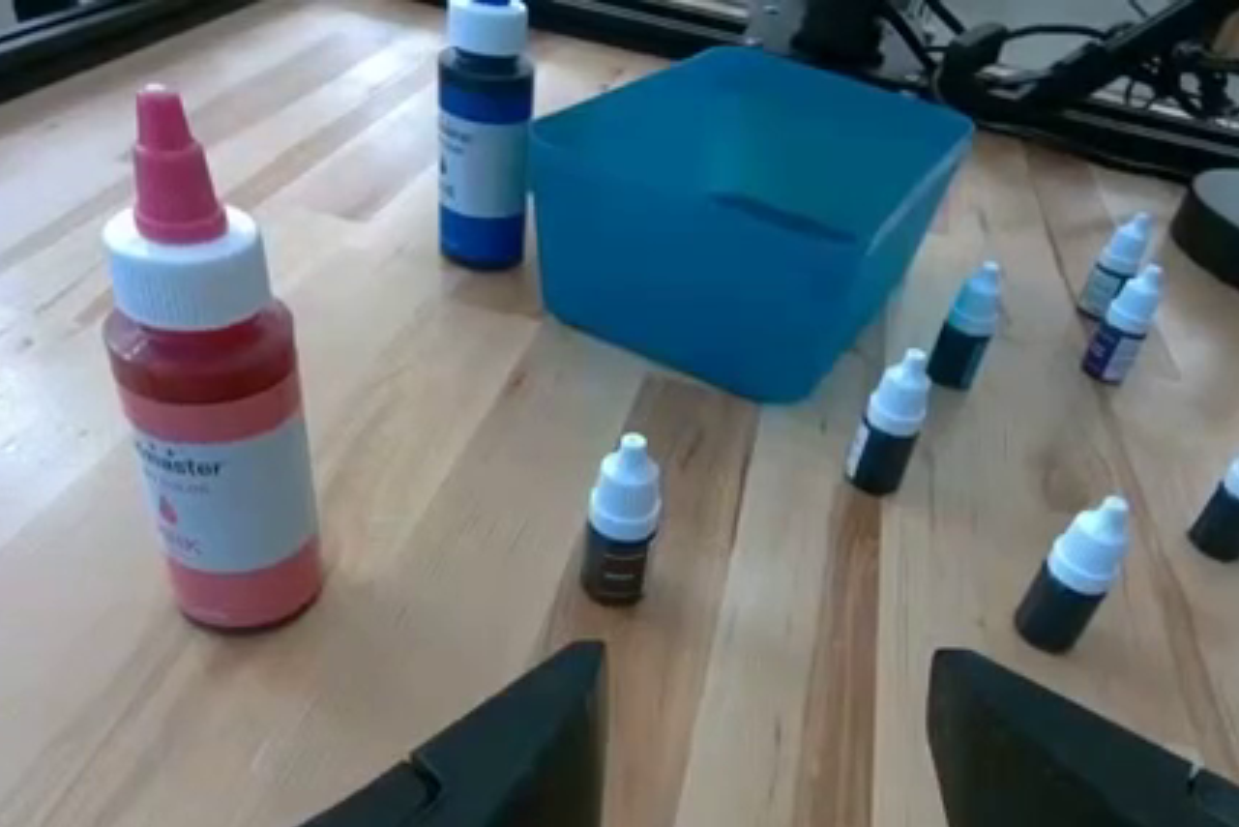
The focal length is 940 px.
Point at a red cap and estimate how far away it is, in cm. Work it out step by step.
Location: (181, 216)
Edge pixels: (179, 94), (179, 242)
Size in the image = 242 - 94 = 148 px
Physical size: about 2.5 cm
Depth = focal length * physical size / size in the image = 940 * 2.5 / 148 = 15.9 cm
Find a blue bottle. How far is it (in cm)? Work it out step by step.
Location: (483, 82)
Edge pixels: (439, 134), (526, 134)
Size in the image = 526 - 439 = 87 px
Physical size: about 3.2 cm
Depth = focal length * physical size / size in the image = 940 * 3.2 / 87 = 34.6 cm
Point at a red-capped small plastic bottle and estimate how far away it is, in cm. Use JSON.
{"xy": [201, 323], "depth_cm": 17.4}
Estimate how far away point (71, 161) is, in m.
0.387
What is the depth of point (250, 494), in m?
0.199
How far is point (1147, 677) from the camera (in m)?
0.264
